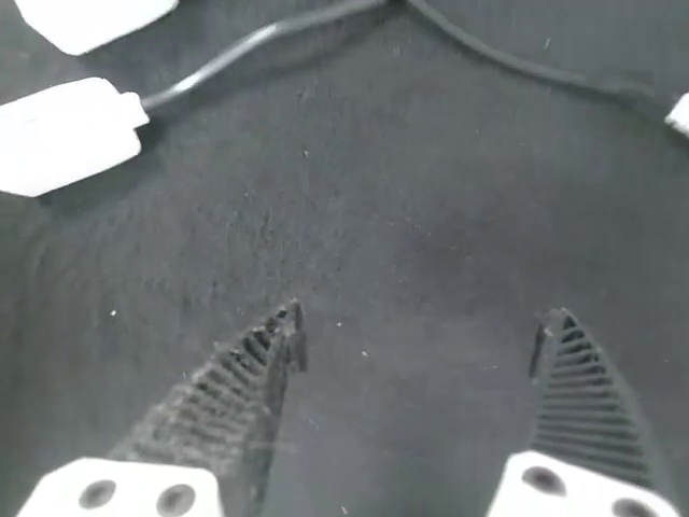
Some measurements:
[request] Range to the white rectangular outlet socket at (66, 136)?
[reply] around 18.0 cm
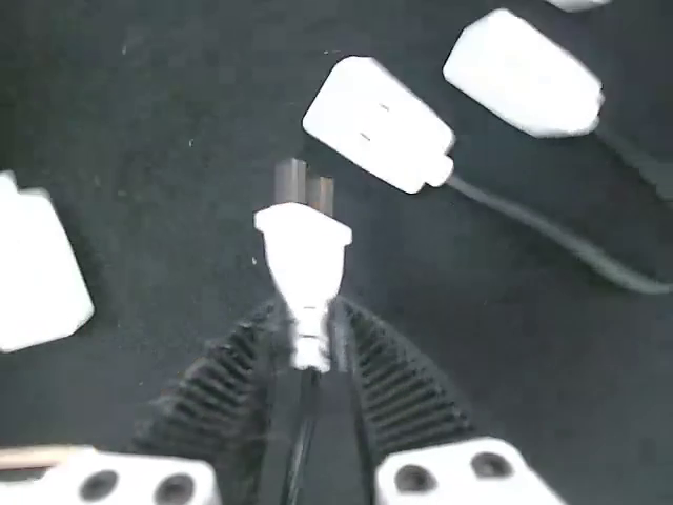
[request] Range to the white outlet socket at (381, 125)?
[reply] around 17.0 cm
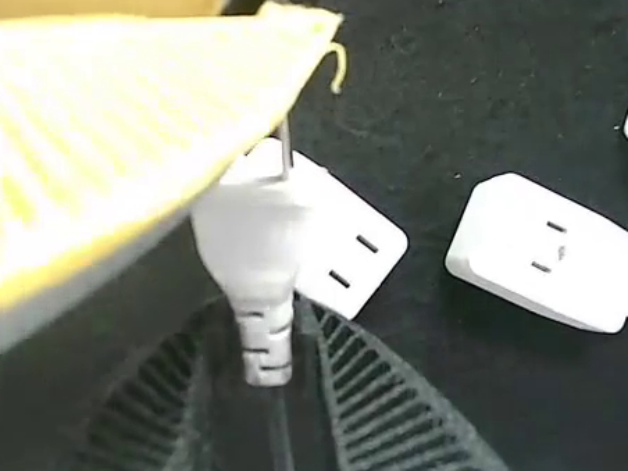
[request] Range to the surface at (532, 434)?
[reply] around 18.7 cm
